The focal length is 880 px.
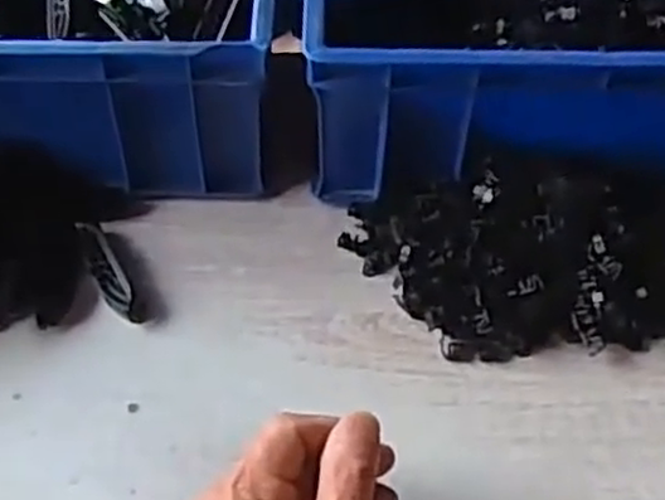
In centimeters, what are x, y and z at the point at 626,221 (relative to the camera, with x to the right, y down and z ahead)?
(17.3, -1.7, 52.4)

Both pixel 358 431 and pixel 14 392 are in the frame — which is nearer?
pixel 358 431

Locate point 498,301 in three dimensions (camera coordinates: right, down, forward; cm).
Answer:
(9.4, 2.9, 50.9)

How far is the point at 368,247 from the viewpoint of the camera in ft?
1.82

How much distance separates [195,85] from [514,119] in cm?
18.9

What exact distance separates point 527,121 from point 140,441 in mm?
284

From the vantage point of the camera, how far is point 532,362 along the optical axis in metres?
0.51

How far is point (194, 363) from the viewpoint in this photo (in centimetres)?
50.3

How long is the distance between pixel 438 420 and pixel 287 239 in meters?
0.16

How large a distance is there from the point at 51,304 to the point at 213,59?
173 mm

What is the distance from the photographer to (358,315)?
527 mm

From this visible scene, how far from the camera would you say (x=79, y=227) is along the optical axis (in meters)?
0.55

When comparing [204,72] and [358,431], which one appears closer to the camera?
[358,431]

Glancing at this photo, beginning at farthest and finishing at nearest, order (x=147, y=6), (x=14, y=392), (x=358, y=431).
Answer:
1. (x=147, y=6)
2. (x=14, y=392)
3. (x=358, y=431)

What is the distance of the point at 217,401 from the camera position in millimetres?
486

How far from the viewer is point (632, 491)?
459 mm

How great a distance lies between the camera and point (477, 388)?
1.626 feet

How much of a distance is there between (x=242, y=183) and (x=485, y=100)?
0.17 metres

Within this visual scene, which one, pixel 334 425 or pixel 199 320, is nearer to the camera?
pixel 334 425

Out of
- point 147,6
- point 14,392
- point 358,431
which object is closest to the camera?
point 358,431

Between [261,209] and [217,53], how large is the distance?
126 millimetres

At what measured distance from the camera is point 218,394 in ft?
1.60

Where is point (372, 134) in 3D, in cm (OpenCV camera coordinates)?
(2.4, -7.2, 54.3)
